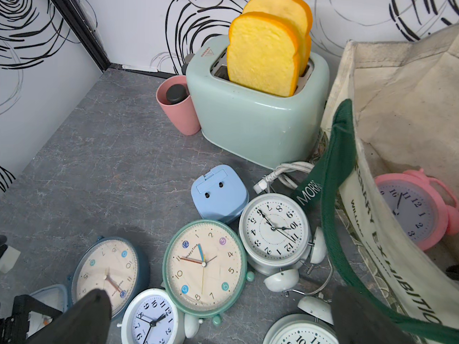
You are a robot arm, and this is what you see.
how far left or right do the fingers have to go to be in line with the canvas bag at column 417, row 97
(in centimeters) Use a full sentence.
Relative to the jaws, the side-to-side position of the canvas bag at column 417, row 97 is 26.3 cm to the right.
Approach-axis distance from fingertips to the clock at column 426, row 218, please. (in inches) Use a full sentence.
Projected onto the approach axis, the distance from the fingertips to the clock at column 426, row 218 comes to 7.7 in.
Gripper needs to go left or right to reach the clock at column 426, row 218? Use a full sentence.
The side of the gripper that the clock at column 426, row 218 is on is the right.
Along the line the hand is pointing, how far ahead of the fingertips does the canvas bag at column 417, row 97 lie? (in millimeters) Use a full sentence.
In the gripper's forward direction, the gap from the tips to the canvas bag at column 417, row 97 measures 262 mm.
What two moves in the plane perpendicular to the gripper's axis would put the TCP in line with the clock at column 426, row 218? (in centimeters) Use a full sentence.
To center the clock at column 426, row 218 on the tool axis, the gripper moves 27.9 cm to the right and 11.8 cm down.
